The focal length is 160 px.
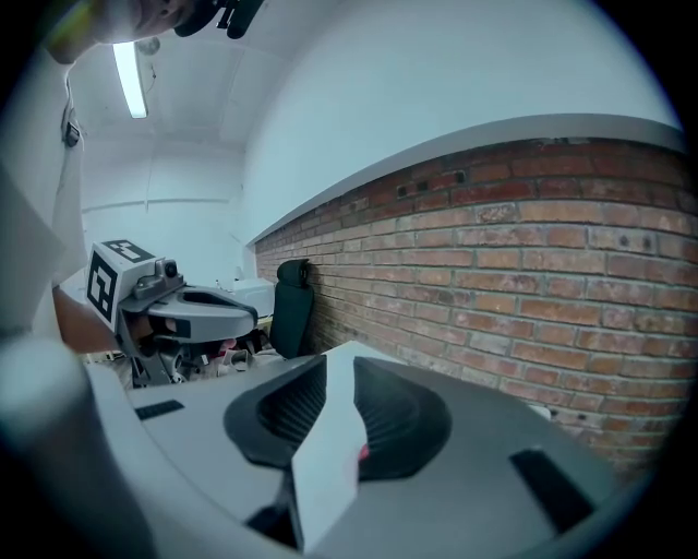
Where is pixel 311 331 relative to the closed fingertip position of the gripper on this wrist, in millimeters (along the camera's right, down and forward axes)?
(-216, 322, 1032)

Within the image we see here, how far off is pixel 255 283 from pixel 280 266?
14.75 inches

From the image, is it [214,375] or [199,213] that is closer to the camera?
[214,375]

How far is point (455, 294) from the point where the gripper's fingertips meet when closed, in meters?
0.468

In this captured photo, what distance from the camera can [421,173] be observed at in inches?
17.74

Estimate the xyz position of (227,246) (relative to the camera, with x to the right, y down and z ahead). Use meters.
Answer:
(-1.675, -0.480, 2.093)

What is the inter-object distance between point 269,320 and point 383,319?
0.898 meters

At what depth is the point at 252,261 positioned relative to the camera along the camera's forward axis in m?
2.283

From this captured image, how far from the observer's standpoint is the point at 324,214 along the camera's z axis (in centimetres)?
87.2

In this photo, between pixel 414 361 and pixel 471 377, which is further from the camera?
pixel 414 361

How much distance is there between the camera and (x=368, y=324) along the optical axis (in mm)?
716

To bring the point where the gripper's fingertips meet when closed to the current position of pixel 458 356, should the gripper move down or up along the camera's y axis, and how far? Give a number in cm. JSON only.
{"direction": "down", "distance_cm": 18.9}

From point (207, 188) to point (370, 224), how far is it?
260.3 cm

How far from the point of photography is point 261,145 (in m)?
1.304

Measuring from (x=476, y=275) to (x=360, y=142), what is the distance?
535 mm

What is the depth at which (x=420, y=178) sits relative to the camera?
45.8 cm

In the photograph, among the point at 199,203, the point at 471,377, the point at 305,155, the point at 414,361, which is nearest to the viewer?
the point at 471,377

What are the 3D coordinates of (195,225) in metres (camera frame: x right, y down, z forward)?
(-2.033, -0.745, 1.773)

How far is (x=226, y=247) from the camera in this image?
82.06 inches

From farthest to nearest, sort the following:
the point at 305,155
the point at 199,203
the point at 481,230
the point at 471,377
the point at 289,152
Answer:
the point at 199,203, the point at 289,152, the point at 305,155, the point at 471,377, the point at 481,230

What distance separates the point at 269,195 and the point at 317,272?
73.5cm

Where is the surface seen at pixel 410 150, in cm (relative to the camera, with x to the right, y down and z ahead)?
(17.7, -33.5, 34.4)

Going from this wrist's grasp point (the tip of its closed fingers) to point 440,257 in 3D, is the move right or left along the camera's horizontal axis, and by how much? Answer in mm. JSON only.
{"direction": "right", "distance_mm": 303}

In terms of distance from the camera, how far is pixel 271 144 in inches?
42.25

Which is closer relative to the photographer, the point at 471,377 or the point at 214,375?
the point at 471,377

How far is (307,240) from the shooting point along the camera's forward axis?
1047mm

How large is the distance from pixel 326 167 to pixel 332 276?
0.526 metres
